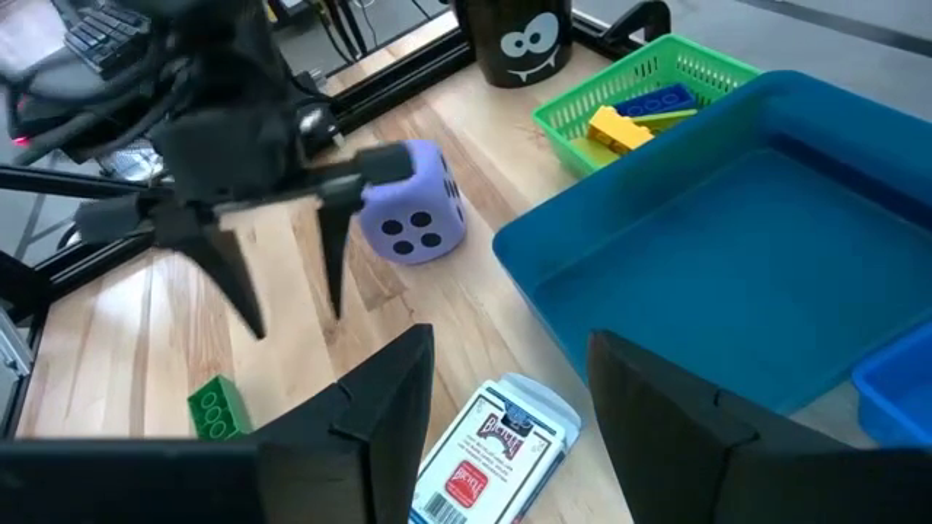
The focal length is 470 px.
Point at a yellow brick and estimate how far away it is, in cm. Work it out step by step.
Position in the image: (621, 131)
Opposite edges: (609, 149), (627, 118)
Size in the image = sqrt((627 - 609)^2 + (149 - 118)^2) = 36 px
Actual size ≈ 2.8 cm
Depth = focal length * actual size / size in the image = 470 * 2.8 / 36 = 36.6 cm
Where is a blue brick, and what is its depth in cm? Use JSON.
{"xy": [651, 101], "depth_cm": 42.5}
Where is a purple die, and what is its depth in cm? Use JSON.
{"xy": [411, 220], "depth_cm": 38.4}
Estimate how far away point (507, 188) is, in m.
0.453
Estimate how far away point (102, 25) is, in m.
0.992
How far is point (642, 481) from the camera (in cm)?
7.9
